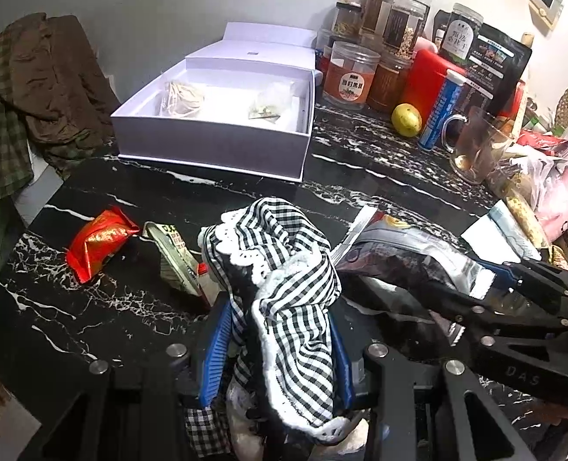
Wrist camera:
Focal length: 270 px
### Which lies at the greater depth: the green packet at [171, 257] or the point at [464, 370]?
green packet at [171, 257]

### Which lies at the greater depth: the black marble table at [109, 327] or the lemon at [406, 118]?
lemon

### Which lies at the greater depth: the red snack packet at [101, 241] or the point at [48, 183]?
point at [48, 183]

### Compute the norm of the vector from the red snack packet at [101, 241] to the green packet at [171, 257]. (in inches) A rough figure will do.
3

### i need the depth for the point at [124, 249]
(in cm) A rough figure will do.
20

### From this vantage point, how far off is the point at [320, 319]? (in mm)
93

